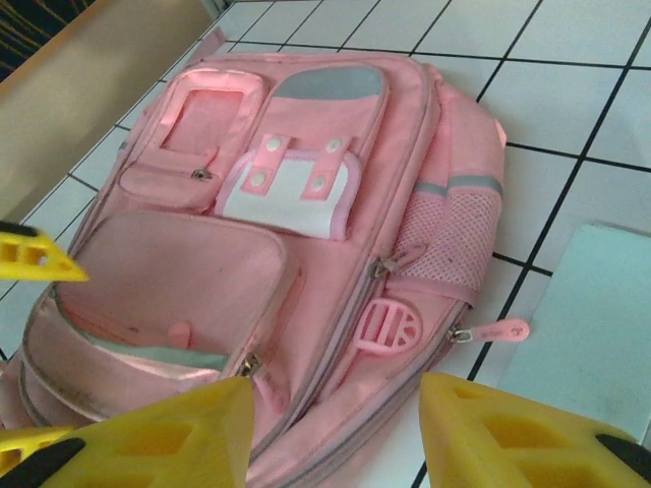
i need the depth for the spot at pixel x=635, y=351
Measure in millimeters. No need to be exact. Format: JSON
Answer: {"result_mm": 202}
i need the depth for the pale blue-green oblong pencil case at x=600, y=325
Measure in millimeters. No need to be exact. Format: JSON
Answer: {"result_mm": 214}
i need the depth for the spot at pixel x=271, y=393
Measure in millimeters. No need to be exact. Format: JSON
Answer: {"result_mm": 225}
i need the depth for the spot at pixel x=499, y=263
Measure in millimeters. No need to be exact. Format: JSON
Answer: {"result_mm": 277}
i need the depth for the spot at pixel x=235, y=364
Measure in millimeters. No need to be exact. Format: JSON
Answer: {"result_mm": 219}
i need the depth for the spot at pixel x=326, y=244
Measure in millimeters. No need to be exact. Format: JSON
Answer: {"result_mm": 283}
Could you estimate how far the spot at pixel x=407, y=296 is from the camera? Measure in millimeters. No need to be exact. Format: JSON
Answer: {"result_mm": 252}
